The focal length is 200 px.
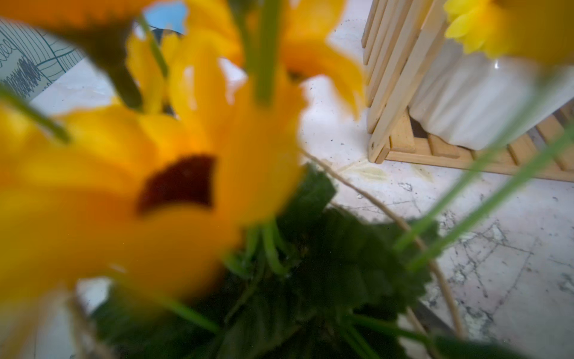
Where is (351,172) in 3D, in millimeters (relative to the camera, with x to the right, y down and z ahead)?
(61, -2, 181)

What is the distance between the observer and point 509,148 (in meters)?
0.165

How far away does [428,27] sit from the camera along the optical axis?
10.8 centimetres

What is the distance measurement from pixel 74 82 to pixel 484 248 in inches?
18.19

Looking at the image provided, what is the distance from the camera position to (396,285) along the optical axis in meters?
0.071

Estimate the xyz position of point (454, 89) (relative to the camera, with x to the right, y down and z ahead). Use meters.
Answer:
(0.120, -0.055, 0.140)

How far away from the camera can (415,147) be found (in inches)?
6.59

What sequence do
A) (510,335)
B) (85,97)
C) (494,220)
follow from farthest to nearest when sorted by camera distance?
(85,97)
(494,220)
(510,335)

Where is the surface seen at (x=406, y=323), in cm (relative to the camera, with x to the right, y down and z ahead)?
(4.7, 5.3, 7.6)

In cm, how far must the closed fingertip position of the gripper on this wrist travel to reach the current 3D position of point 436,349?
5.8

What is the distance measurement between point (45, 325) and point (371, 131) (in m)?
0.280

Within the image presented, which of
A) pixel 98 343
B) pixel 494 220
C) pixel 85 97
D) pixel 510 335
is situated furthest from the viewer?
pixel 85 97

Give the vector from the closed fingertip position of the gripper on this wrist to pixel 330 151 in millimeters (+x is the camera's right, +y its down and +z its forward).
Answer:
(45, -71, 99)

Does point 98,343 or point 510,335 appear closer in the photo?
point 98,343

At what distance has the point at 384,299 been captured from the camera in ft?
0.253

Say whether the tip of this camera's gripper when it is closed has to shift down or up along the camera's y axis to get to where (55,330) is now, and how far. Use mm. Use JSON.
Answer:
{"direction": "down", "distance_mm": 41}

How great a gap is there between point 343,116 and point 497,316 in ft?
0.595

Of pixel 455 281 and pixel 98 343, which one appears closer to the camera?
pixel 98 343

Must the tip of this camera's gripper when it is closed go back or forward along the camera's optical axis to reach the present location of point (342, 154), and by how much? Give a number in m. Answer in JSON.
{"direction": "forward", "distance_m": 0.097}

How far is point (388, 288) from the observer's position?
0.068 m

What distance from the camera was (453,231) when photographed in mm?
148

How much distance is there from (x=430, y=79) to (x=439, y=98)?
0.015 meters

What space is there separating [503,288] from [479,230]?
0.119 feet

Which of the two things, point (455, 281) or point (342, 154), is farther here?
point (342, 154)

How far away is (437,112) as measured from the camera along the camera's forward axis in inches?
6.17

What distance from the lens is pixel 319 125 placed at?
0.695 ft

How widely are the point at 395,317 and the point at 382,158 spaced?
12.6 cm
